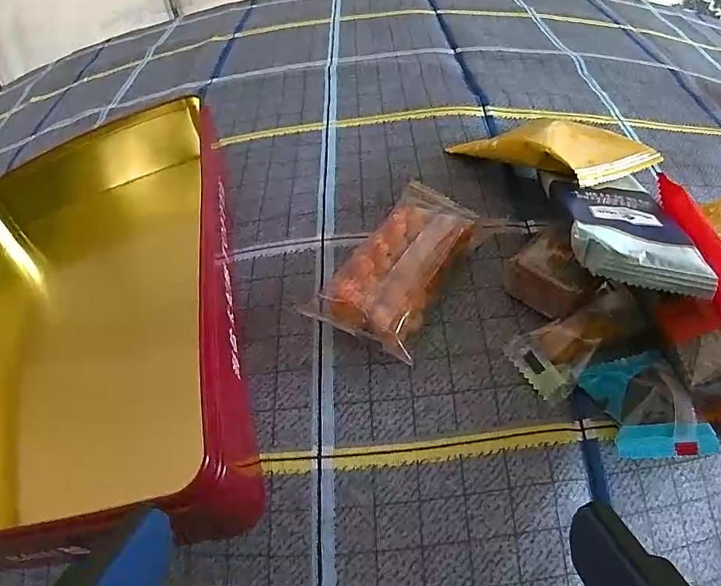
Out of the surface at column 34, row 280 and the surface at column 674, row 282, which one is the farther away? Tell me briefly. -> That would be the surface at column 34, row 280.
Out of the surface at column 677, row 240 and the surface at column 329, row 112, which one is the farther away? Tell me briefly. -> That would be the surface at column 329, row 112.
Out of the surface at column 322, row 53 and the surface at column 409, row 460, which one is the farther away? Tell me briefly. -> That would be the surface at column 322, row 53.
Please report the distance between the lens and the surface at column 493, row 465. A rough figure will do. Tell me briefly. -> 16 centimetres, roughly.
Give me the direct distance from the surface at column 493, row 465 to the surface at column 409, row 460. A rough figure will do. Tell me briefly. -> About 3 centimetres.
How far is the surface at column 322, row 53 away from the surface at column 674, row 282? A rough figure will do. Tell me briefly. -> Roughly 34 centimetres.
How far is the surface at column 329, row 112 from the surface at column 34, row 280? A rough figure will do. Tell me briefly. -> Looks like 22 centimetres.
